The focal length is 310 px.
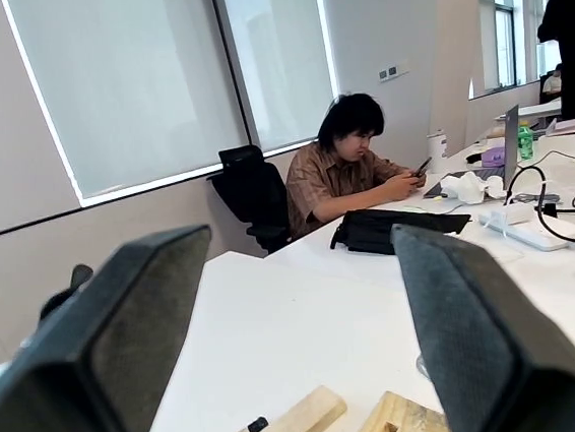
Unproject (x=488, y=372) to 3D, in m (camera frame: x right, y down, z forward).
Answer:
(0.037, 0.029, 0.056)

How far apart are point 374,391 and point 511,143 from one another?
75.4 centimetres

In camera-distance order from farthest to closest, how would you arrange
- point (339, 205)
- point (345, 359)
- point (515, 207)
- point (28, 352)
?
point (339, 205), point (515, 207), point (345, 359), point (28, 352)

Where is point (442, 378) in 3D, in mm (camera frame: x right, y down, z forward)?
(36, 38, 71)

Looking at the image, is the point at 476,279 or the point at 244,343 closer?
the point at 476,279

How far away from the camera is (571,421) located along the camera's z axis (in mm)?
44

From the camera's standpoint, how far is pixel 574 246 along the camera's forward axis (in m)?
0.452

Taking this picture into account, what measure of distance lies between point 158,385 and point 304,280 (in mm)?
513

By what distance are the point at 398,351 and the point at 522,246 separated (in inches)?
11.88

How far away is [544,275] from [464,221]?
0.214m

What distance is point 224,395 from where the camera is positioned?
0.371 m

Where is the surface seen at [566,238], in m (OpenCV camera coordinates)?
(0.433, 0.035, 0.470)

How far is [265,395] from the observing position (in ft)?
1.156

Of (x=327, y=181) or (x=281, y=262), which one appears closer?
(x=281, y=262)

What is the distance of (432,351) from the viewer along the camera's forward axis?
7.4cm

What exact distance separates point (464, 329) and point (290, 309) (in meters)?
0.454

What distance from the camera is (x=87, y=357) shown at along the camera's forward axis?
0.050m

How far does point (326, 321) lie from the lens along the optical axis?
0.444 m

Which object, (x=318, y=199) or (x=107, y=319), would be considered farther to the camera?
(x=318, y=199)

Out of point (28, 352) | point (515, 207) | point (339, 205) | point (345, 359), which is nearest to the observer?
point (28, 352)

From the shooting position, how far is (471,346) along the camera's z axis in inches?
2.38

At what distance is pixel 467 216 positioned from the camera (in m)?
0.633
